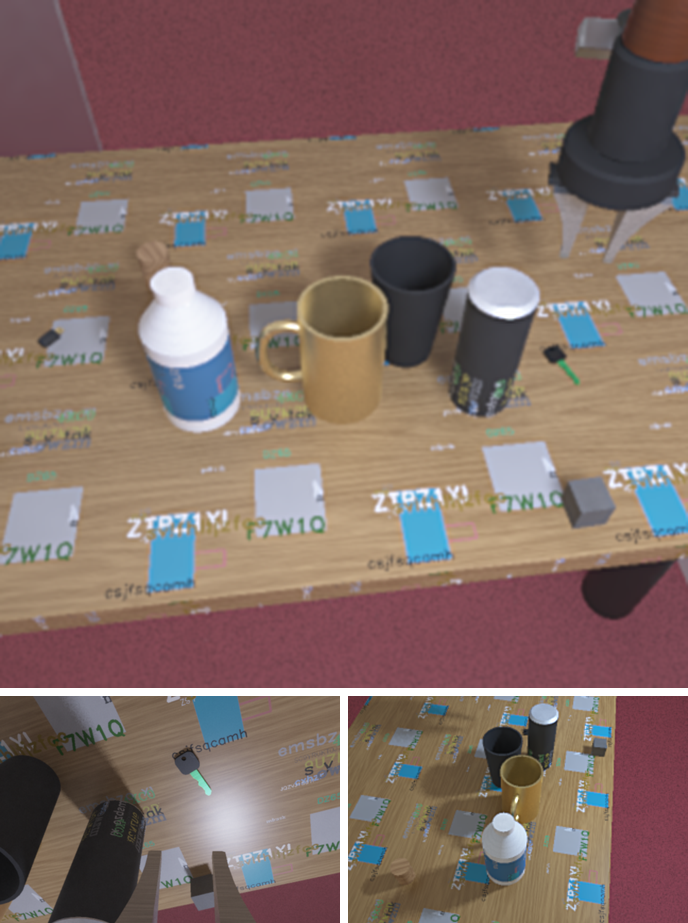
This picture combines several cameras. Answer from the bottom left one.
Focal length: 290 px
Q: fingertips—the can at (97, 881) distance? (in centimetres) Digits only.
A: 7.3
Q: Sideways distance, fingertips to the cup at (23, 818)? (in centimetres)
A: left: 10.9
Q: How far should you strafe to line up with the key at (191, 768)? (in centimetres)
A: right: 0.3
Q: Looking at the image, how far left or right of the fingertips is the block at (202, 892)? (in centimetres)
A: right: 1.7
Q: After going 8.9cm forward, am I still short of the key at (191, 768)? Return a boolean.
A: True
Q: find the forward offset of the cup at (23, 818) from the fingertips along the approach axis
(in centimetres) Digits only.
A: 3.9
